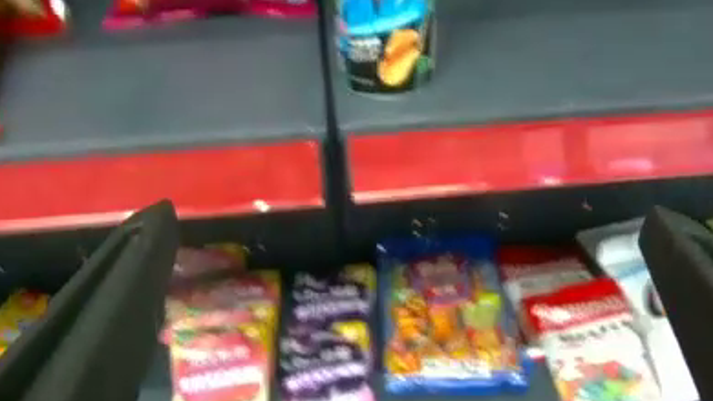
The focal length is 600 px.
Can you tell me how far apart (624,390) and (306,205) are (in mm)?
486

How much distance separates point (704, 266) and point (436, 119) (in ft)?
0.89

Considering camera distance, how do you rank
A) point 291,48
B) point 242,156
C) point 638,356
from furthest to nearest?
point 638,356 > point 291,48 > point 242,156

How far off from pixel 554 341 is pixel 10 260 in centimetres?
70.3

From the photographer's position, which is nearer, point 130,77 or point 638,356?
point 130,77

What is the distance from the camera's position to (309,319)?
2.444ft

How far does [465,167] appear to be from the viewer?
1.205 feet

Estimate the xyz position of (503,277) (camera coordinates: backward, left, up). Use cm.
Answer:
(-78.0, -19.9, -10.5)

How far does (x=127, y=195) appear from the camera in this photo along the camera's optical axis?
36.4 cm

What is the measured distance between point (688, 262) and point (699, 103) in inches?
12.39

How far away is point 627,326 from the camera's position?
68.6 cm

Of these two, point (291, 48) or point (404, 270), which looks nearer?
point (291, 48)

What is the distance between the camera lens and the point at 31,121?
0.39 meters

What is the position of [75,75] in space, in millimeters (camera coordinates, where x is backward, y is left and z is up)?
(-441, 201, 88)

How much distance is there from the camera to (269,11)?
1.637 feet

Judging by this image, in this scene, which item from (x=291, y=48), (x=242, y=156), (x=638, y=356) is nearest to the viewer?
(x=242, y=156)

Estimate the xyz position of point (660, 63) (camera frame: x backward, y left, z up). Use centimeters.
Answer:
(-40.9, -21.0, 9.3)

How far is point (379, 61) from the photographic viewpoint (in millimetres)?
379

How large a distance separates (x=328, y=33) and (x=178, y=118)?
0.14 metres

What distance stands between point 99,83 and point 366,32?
0.644 ft

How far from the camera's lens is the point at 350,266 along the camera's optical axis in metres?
0.81

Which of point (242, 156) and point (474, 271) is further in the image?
point (474, 271)

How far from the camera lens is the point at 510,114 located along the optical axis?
364mm
